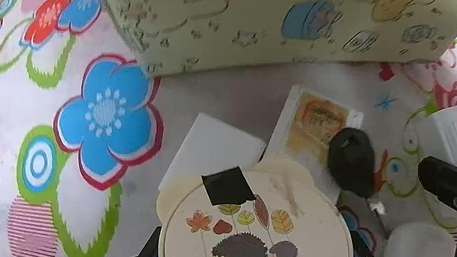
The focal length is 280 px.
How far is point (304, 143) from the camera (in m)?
0.140
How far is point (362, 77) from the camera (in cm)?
17.3
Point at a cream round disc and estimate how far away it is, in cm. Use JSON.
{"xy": [256, 249], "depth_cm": 9.5}
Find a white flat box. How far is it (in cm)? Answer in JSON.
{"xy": [216, 146], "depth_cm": 13.6}
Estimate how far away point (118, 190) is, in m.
0.152
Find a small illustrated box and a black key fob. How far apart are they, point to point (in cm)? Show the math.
Small illustrated box: pixel (315, 119), depth ≈ 14.4 cm
Black key fob: pixel (352, 161), depth ≈ 12.9 cm
Offset across the image ≈ 2.7 cm
Depth offset = 14.4 - 12.9 = 1.5 cm
Straight-line distance = √(offset across the image² + depth offset²) = √(2.7² + 1.5²) = 3.1 cm
